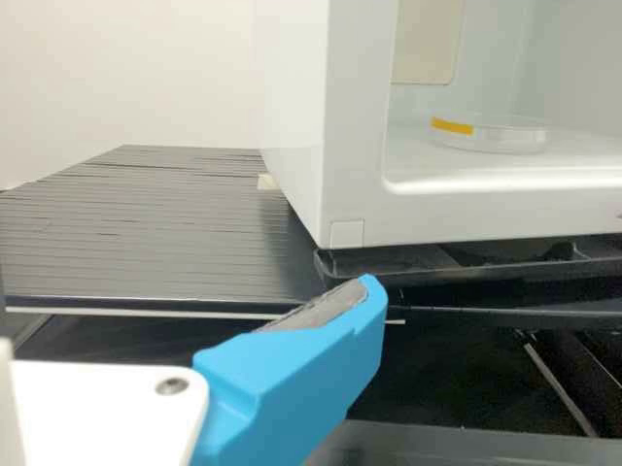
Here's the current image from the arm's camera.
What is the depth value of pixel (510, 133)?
Approx. 0.317 m.
